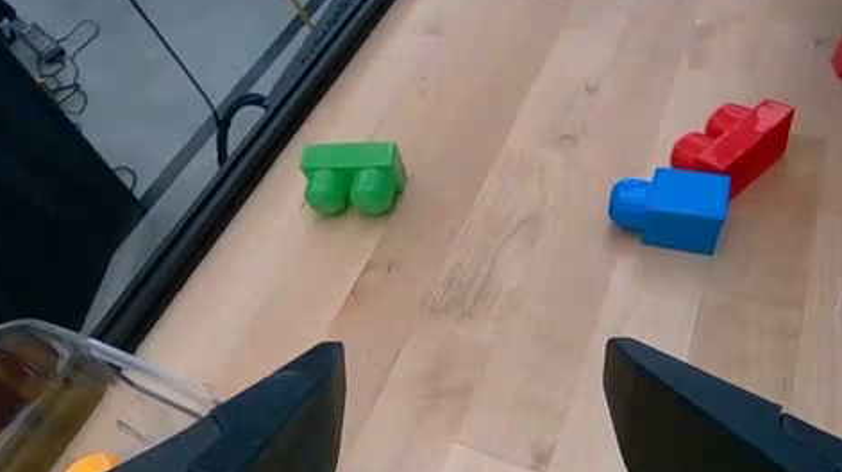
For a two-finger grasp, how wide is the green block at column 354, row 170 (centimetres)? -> About 4.0 centimetres
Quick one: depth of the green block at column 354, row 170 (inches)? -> About 14.7 inches
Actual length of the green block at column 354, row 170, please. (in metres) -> About 0.064 metres
